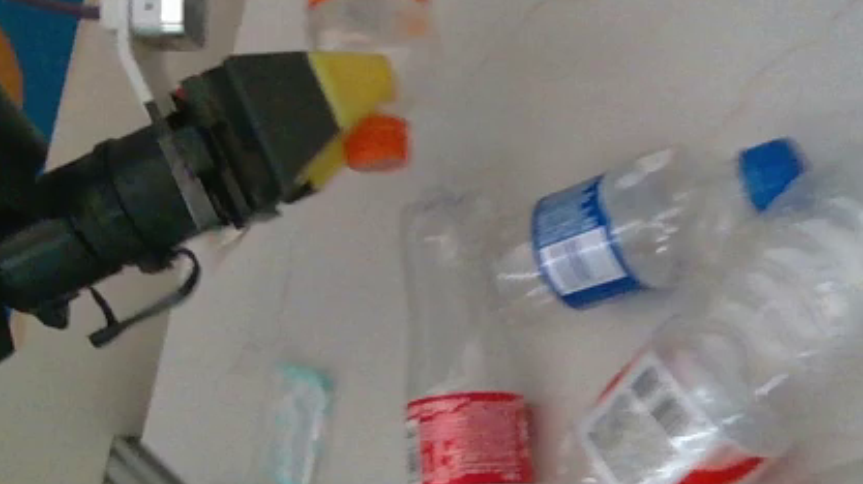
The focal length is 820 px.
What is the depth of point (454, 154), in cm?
51.6
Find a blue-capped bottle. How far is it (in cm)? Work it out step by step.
Location: (642, 226)
Edge pixels: (500, 287), (801, 160)
Span in the image = √((801 - 500)² + (287 - 160)²) = 327 px
Actual span ≈ 14.5 cm
Distance from the camera = focal length · actual span / span in the image = 820 · 14.5 / 327 = 36.4 cm
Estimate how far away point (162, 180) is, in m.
0.350
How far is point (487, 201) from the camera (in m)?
0.459
